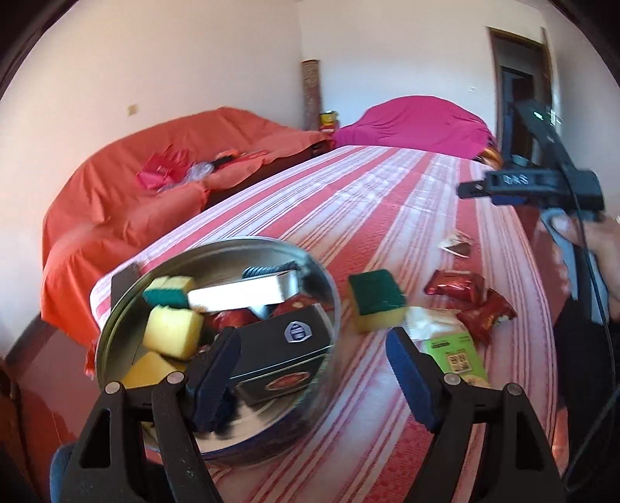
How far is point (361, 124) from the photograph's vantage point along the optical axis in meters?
1.981

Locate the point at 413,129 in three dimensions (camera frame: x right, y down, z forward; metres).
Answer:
(0.923, -1.254, 1.754)

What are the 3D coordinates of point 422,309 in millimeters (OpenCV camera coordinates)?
(119, 44, 234)

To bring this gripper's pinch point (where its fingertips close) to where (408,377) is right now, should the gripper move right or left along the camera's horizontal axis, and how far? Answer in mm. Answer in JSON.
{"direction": "right", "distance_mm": 39}

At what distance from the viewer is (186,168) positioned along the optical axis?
4.105 ft

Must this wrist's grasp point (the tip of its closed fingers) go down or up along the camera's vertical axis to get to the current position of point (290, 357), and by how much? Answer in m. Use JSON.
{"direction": "down", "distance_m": 0.029}

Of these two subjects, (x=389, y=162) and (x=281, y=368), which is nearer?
(x=281, y=368)

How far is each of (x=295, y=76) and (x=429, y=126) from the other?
80.78 inches

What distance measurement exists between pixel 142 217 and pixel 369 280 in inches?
41.11

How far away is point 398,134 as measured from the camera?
176.6 centimetres

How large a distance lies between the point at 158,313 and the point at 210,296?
2.83 inches

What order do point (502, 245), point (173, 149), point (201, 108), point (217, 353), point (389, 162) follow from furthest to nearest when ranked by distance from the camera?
point (201, 108) > point (173, 149) > point (389, 162) > point (502, 245) > point (217, 353)

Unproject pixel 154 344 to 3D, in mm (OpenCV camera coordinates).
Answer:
(-169, 82, 207)

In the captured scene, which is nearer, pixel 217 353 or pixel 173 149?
pixel 217 353

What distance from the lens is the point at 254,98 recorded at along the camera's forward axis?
2114 millimetres

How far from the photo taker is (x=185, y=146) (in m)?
1.370

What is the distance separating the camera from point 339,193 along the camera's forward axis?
56.4cm

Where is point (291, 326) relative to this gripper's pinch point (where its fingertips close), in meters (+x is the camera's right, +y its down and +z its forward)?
(-0.015, 0.011, 0.053)

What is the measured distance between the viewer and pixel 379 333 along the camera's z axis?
237 millimetres

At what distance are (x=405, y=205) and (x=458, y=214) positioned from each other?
120 mm

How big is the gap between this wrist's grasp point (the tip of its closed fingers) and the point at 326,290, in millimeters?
94

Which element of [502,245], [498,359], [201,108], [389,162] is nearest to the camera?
[498,359]

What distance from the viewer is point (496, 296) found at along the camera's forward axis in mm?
207

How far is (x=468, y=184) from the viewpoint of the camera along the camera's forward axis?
197 mm

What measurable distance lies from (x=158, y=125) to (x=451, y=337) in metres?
1.951

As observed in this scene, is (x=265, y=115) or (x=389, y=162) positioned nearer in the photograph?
(x=389, y=162)

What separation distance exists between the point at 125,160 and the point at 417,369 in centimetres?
171.7
